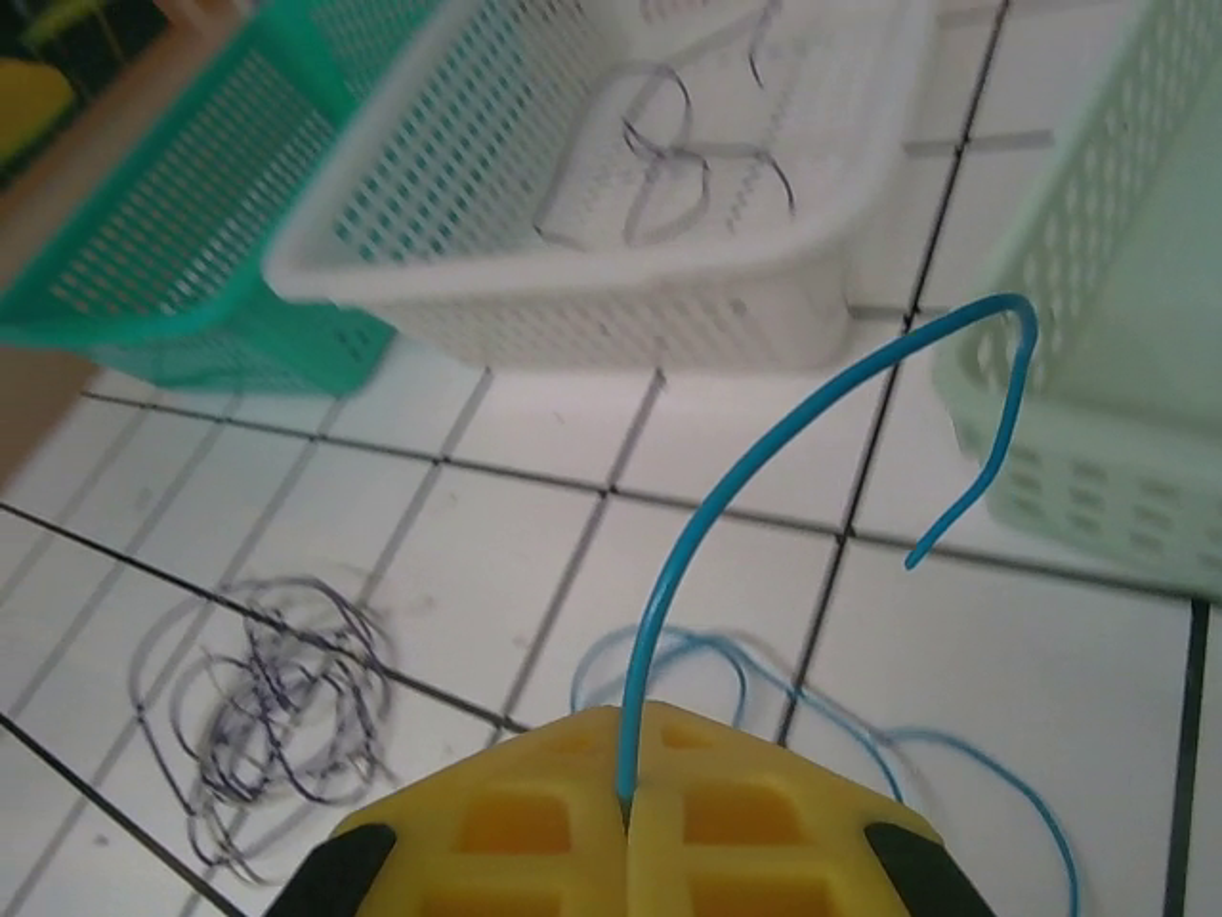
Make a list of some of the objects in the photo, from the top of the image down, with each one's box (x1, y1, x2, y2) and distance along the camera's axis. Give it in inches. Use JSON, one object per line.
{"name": "white plastic basket", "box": [265, 0, 936, 369], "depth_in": 17.0}
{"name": "light green plastic basket", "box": [936, 0, 1222, 596], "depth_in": 10.4}
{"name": "teal plastic basket", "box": [0, 0, 441, 395], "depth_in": 20.8}
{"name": "tangled dark wire", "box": [533, 0, 796, 250], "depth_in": 16.3}
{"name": "tangled dark wire", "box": [128, 577, 397, 885], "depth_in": 12.7}

